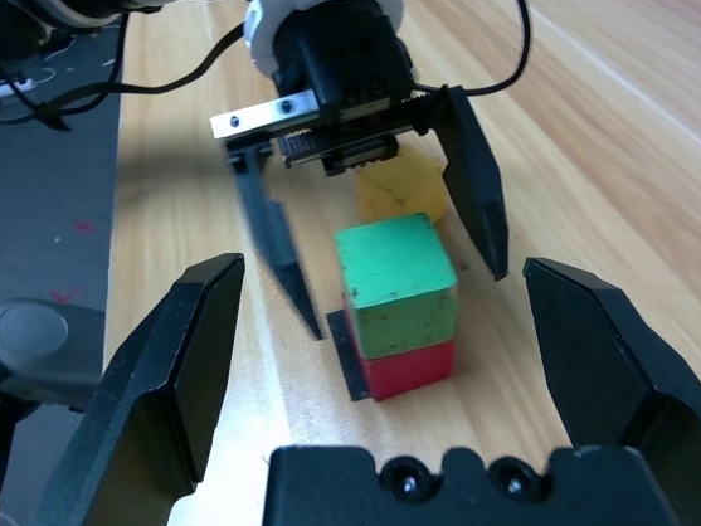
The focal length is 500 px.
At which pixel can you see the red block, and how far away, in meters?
(408, 366), 0.221 meters

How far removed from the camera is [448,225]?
303 mm

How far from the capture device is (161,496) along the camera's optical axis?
0.276 ft

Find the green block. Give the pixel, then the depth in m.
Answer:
(394, 274), 0.194 m

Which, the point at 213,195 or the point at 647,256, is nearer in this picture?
the point at 647,256

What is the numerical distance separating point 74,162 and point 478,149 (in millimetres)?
1823

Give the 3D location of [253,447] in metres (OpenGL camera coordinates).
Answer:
(-0.044, -0.084, -0.228)

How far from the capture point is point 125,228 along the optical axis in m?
0.333

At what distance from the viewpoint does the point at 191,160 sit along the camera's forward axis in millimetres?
372

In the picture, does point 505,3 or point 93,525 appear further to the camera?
point 505,3

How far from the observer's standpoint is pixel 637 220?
0.286 metres

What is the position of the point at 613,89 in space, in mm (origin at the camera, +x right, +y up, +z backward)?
(198, 130, -370)

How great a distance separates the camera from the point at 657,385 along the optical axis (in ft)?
0.262

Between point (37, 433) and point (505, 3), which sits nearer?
point (505, 3)

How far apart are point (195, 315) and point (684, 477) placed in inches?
3.37

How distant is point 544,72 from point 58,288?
4.354 feet

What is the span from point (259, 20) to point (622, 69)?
12.31 inches

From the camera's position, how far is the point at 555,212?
29.9cm

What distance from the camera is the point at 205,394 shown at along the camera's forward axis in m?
0.097
